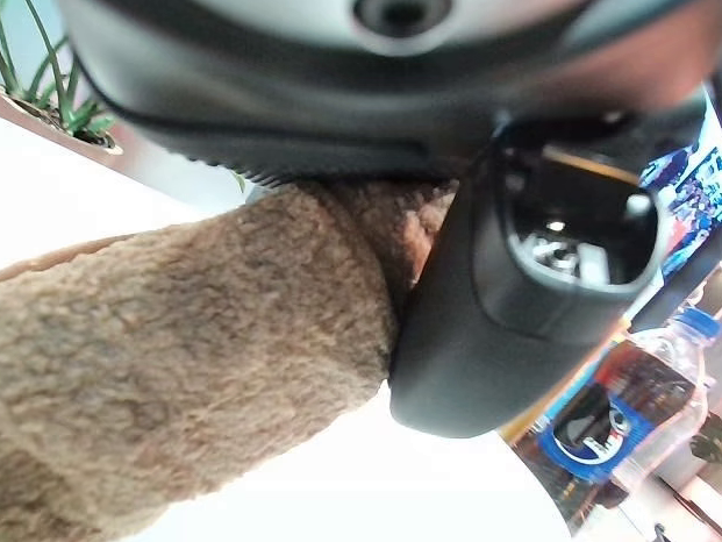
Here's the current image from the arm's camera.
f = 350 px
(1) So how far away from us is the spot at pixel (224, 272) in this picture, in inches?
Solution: approx. 3.3 inches
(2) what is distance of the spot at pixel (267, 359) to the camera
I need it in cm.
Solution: approx. 8.4 centimetres
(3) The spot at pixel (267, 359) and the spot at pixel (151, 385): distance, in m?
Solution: approx. 0.025 metres
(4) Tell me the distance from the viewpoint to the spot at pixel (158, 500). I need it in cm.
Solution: approx. 8.8 centimetres
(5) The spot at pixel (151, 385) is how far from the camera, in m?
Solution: approx. 0.079 metres
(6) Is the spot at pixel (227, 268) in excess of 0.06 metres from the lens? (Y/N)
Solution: Y
